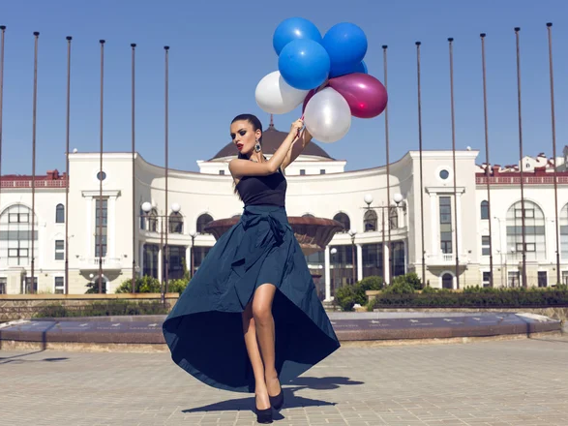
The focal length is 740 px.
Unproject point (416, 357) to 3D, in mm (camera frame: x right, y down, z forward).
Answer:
(1656, 1807, 9292)

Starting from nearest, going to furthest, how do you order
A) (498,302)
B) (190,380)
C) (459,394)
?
(459,394), (190,380), (498,302)

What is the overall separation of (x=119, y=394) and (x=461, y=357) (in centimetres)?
461

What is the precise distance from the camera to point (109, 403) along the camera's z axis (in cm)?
546

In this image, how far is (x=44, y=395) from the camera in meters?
6.03

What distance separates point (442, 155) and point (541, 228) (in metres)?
10.2

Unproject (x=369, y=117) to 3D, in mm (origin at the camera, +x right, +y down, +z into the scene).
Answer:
(621, -695, 5423)

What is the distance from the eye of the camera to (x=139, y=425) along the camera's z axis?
4.34 metres

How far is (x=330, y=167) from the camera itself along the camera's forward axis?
241ft

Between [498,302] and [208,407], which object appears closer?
[208,407]

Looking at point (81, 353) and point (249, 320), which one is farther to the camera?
point (81, 353)

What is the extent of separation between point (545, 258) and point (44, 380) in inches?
2272

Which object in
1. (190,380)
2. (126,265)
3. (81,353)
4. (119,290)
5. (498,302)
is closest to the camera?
(190,380)

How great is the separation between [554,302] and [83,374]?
1972 cm

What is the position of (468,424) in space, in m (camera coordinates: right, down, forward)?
(1.02, 1.17, 4.10)

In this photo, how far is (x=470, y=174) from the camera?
2319 inches

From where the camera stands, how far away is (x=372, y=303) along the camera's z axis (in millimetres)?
30007

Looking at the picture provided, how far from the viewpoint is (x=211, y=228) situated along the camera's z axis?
83.1 feet

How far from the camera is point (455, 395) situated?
5.35m

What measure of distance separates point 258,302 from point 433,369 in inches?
151

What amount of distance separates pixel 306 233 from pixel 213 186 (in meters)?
42.4

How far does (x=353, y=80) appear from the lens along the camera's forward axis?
5302mm

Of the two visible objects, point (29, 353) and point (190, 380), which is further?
point (29, 353)
